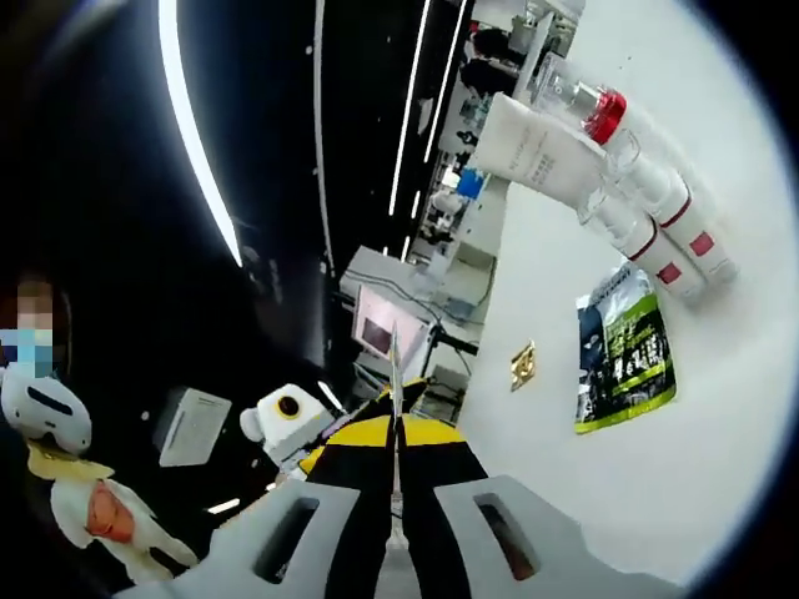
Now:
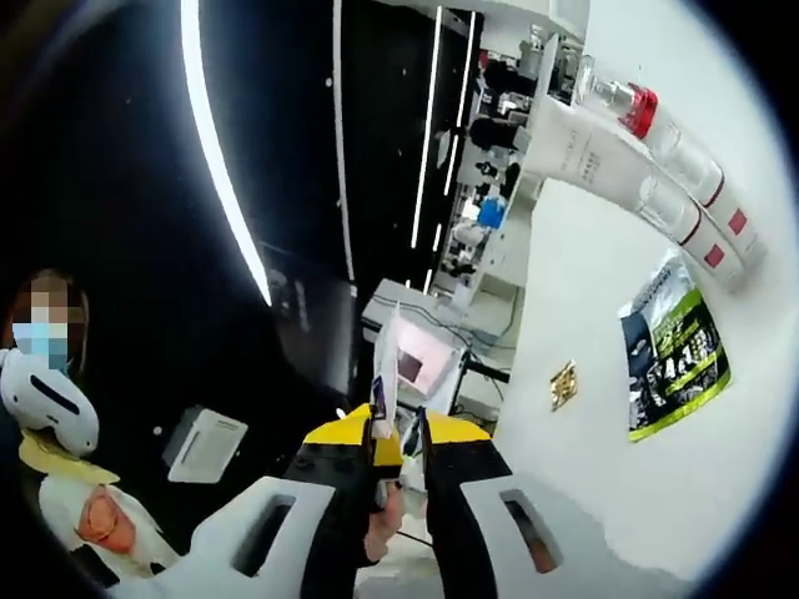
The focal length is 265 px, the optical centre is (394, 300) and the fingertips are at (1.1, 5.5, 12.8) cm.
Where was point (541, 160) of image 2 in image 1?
[489, 157]
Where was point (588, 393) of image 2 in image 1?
[544, 378]
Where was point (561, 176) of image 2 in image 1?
[509, 175]
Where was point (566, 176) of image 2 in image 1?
[514, 176]
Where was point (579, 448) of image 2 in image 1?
[532, 431]
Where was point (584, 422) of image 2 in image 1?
[538, 406]
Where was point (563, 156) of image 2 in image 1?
[513, 155]
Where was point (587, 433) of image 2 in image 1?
[540, 417]
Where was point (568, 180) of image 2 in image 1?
[517, 179]
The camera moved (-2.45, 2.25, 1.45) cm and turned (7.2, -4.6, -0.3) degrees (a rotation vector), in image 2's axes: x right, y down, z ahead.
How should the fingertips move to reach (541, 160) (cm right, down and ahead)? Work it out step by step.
In image 1: (489, 157)
Lens distortion: too large to triangulate
Depth: about 14.7 cm
Right of the camera: about 10.4 cm
Down from the camera: about -10.0 cm
Offset = (right, down, depth) - fingertips = (10.4, -10.0, 14.7) - (1.1, 5.5, 12.8) = (9.3, -15.5, 1.9) cm
Between the fingers? no
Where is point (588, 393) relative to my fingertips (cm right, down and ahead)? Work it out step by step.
In image 1: (544, 378)
Lens distortion: too large to triangulate
Depth: about 24.7 cm
Right of the camera: about 24.0 cm
Down from the camera: about 11.5 cm
Offset = (right, down, depth) - fingertips = (24.0, 11.5, 24.7) - (1.1, 5.5, 12.8) = (22.9, 6.0, 11.9) cm
Between the fingers? no
